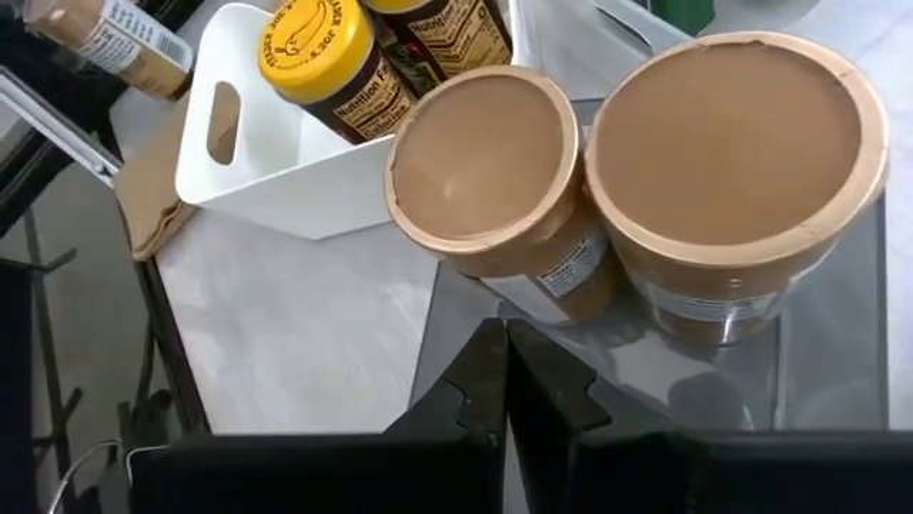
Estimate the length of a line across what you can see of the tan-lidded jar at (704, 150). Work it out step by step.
Real size ~ 5.9 cm
Edge pixels: (625, 81), (825, 255)
Size in pixels = sqrt((825 - 625)**2 + (255 - 81)**2) = 265 px
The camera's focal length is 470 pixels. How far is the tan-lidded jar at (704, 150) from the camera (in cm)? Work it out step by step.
Depth = focal length * real size / size in pixels = 470 * 5.9 / 265 = 10.5 cm
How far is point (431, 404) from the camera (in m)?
0.066
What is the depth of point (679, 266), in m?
0.102
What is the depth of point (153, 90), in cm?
42.0
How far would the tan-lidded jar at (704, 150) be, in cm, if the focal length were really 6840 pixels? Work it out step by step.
Depth = focal length * real size / size in pixels = 6840 * 5.9 / 265 = 152.3 cm
